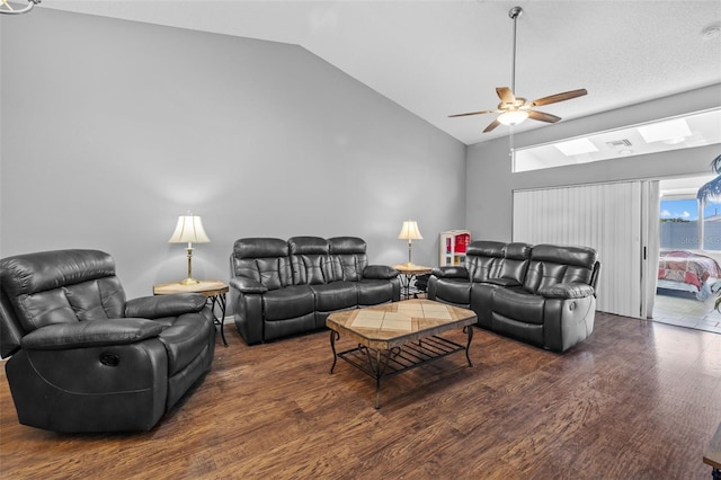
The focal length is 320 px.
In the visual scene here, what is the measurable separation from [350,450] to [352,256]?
3.00m

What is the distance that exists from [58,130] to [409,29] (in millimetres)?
3820

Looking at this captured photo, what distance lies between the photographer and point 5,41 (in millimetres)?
2969

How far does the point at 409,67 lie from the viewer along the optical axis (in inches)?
176

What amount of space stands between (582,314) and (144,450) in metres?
3.73

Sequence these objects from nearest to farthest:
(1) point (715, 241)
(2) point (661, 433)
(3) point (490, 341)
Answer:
(2) point (661, 433)
(3) point (490, 341)
(1) point (715, 241)

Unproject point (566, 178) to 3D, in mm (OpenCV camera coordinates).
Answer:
(3254, -972, 5117)

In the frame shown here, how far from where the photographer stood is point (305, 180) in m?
4.70

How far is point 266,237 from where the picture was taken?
4.41m

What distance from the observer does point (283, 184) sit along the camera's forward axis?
451 cm

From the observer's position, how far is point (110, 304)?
2549 mm

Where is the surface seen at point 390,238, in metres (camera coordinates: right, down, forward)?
(0.52, -0.03, 5.61)

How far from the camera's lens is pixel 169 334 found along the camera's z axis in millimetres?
2182

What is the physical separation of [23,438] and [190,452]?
1028mm

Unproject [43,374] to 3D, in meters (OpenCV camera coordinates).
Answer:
(-1.77, 0.75, 1.81)

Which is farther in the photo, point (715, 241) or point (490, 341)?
point (715, 241)

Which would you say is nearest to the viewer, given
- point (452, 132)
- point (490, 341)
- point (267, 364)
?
point (267, 364)

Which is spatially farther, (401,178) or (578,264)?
(401,178)

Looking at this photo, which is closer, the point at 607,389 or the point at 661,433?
the point at 661,433

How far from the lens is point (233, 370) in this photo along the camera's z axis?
2771mm

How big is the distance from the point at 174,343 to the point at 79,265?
41.0 inches

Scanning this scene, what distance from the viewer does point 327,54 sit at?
15.1ft

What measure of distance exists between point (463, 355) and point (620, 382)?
1.19m
